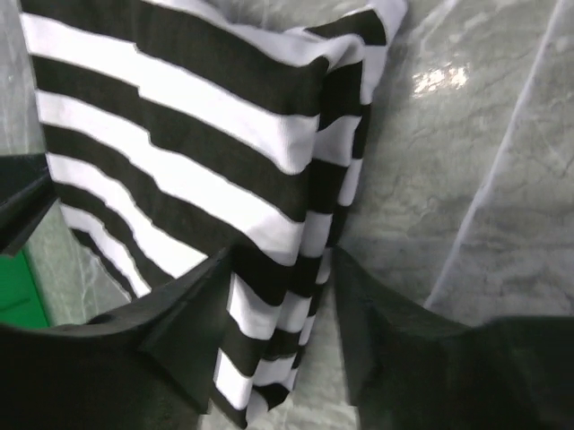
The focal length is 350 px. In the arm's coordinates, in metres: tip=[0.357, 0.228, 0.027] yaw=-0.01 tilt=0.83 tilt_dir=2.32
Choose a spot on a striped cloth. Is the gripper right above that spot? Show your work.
Striped cloth: pixel (204, 133)
Going straight down, the gripper lands at: (281, 256)
Gap right in the picture ≈ -0.023 m
Gap up in the picture ≈ 0.052 m
Picture right, in the arm's axes = (cos(yaw), sin(yaw)) = (cos(-0.01), sin(-0.01)) = (1.000, -0.010)
Picture up, in the arm's axes = (-sin(yaw), cos(yaw)) = (0.010, 1.000)
Move = gap right · picture right + gap up · picture up = -0.023 · (1.000, -0.010) + 0.052 · (0.010, 1.000) = (-0.022, 0.052) m
Target = tip + move = (0.357, 0.228) + (-0.022, 0.052) = (0.335, 0.280) m
Length of the move = √((-0.022)² + 0.052²) = 0.056 m
Lined up (within 0.02 m)? 0.056 ≥ 0.02, so no
